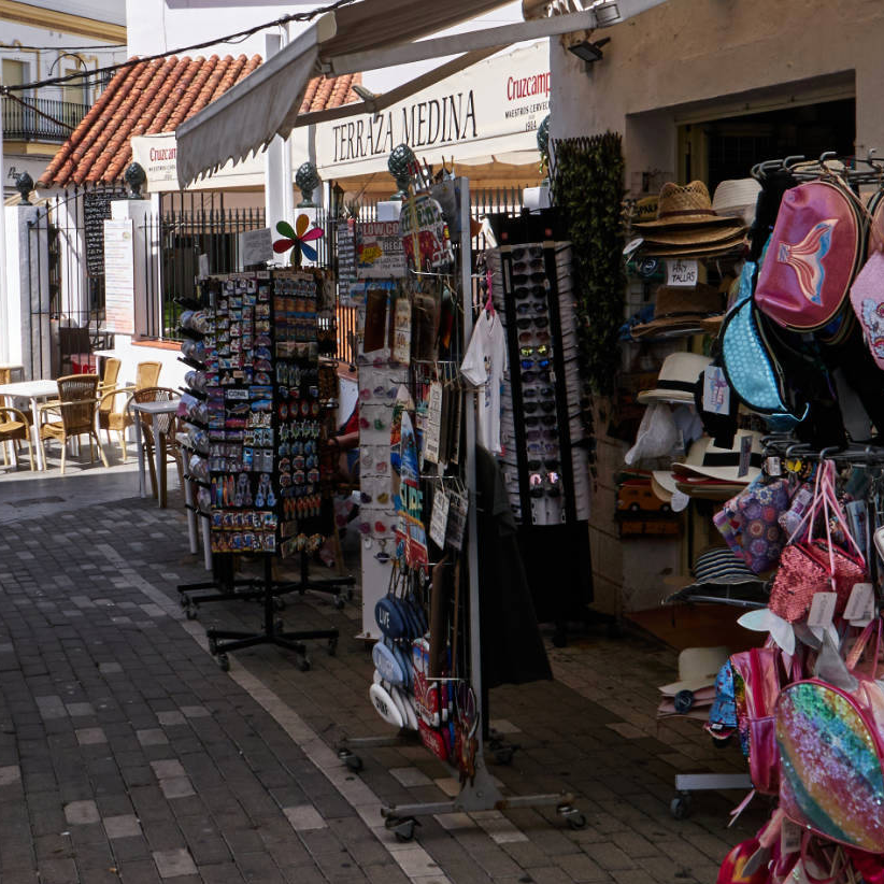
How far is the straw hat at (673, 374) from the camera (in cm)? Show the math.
Opposite edges: (636, 401), (711, 358)
Real size ~ 38.9 cm
Apparent size = sqrt((711 - 636)**2 + (401 - 358)**2) = 86 px
Focal length ~ 1440 px
Depth = focal length * real size / apparent size = 1440 * 38.9 / 86 = 651.3 cm
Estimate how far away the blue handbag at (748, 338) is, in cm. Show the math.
Opposite edges: (742, 267), (790, 423)
Real size ~ 40.8 cm
Apparent size = sqrt((790 - 742)**2 + (423 - 267)**2) = 163 px
Depth = focal length * real size / apparent size = 1440 * 40.8 / 163 = 360.4 cm
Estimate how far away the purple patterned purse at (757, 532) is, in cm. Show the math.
Opposite edges: (757, 481), (757, 574)
Real size ~ 23.0 cm
Apparent size = 574 - 481 = 93 px
Depth = focal length * real size / apparent size = 1440 * 23.0 / 93 = 356.1 cm
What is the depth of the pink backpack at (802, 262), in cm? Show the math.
Opposite edges: (830, 176), (778, 324)
Real size ~ 36.8 cm
Apparent size = sqrt((830 - 778)**2 + (324 - 176)**2) = 157 px
Depth = focal length * real size / apparent size = 1440 * 36.8 / 157 = 337.5 cm
